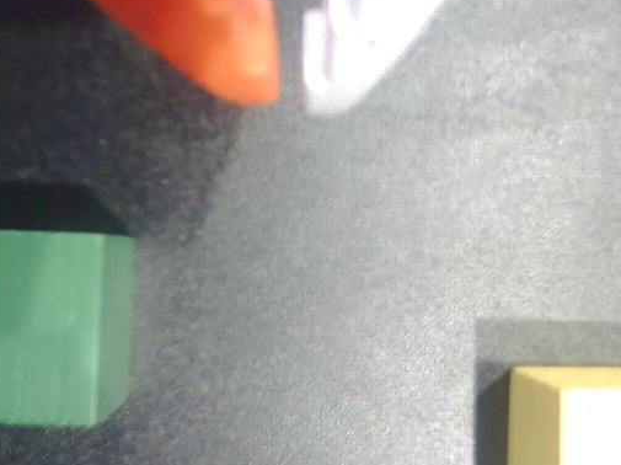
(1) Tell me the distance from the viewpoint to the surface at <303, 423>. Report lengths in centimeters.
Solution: 12.4
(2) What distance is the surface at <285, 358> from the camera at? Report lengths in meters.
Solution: 0.125
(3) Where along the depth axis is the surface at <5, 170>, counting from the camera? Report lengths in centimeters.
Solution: 12.8
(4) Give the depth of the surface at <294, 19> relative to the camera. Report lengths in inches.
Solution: 5.2
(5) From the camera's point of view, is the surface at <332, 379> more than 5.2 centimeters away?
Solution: yes
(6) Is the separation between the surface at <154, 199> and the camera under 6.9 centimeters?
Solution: no
